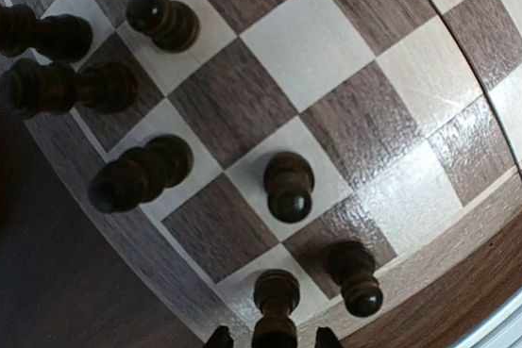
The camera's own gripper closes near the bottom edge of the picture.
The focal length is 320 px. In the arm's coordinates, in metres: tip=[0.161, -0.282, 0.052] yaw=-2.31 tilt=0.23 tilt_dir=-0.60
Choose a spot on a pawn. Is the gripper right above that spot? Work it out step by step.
Pawn: pixel (275, 314)
Where the gripper would land: (274, 341)
Offset right in the image ≈ 0.000 m
Offset up in the image ≈ 0.011 m
Image right, in the arm's axes = (cos(yaw), sin(yaw)) = (cos(-2.31), sin(-2.31)) = (-0.674, -0.739)
Image up, in the arm's axes = (-sin(yaw), cos(yaw)) = (0.739, -0.674)
Move = offset right × image right + offset up × image up = 0.000 × (-0.674, -0.739) + 0.011 × (0.739, -0.674) = (0.008, -0.007) m
Goal = tip + move = (0.161, -0.282) + (0.008, -0.007) = (0.169, -0.289) m
Distance to move = √(0.008² + (-0.007)²) = 0.011 m
Lined up (within 0.02 m)? 0.011 < 0.02, so yes
